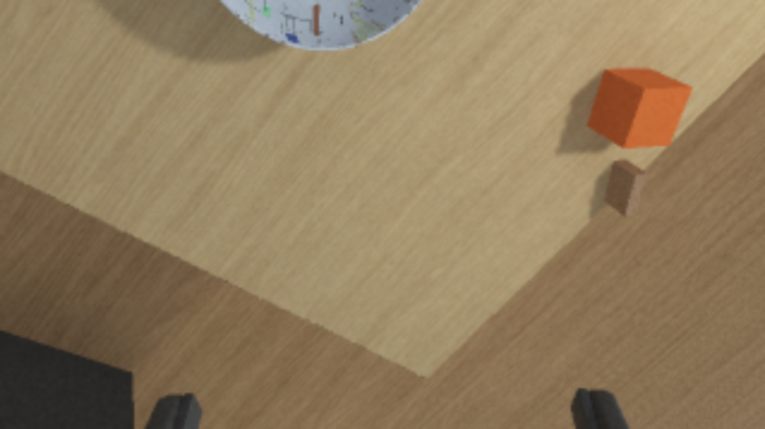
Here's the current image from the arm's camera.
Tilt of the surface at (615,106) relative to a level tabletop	90°
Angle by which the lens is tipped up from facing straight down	37°
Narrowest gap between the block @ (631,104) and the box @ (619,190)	4 centimeters
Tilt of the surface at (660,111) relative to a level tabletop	0°
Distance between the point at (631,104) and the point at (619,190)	13 centimeters
